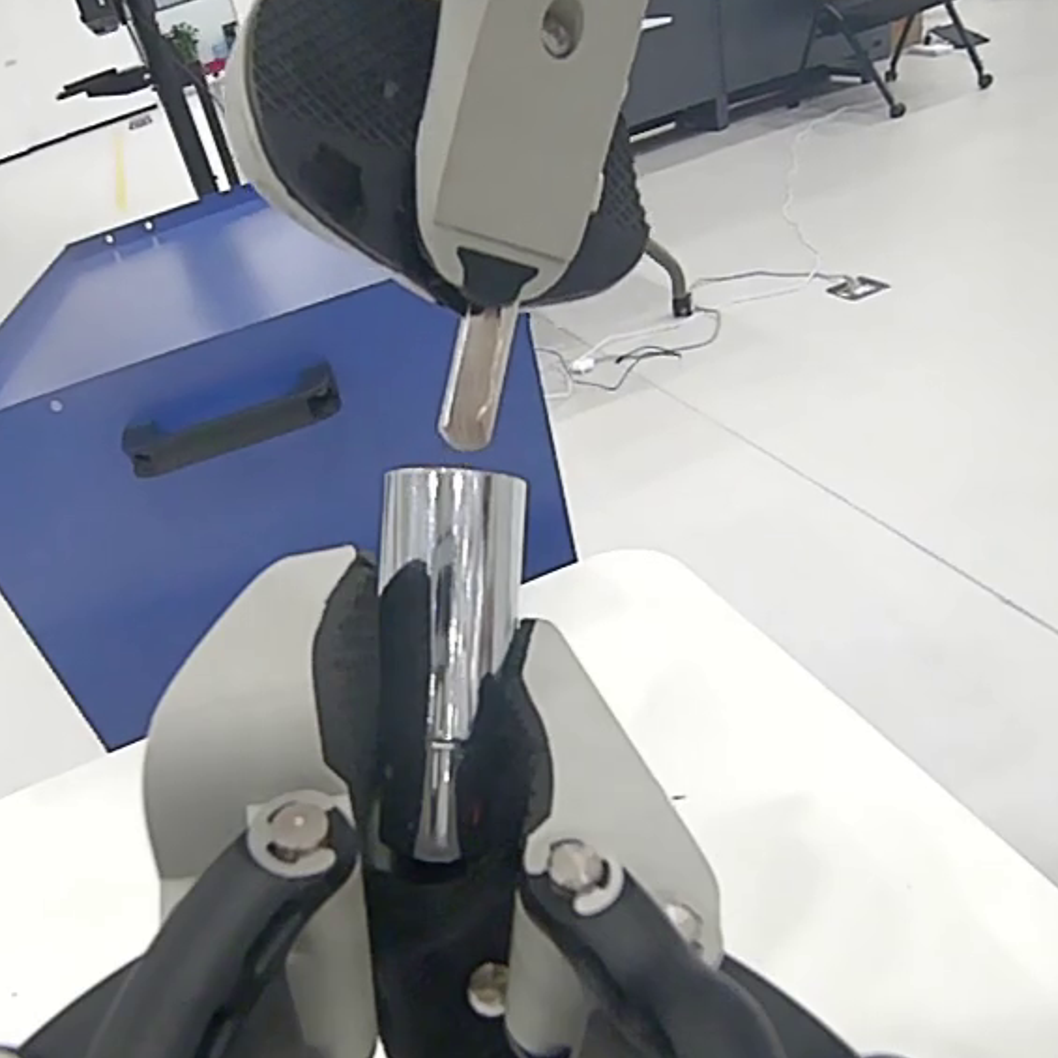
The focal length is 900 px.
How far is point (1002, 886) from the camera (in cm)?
37.1
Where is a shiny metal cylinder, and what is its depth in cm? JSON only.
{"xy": [457, 527], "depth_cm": 12.3}
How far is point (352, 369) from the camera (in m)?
0.581
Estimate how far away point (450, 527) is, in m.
0.123
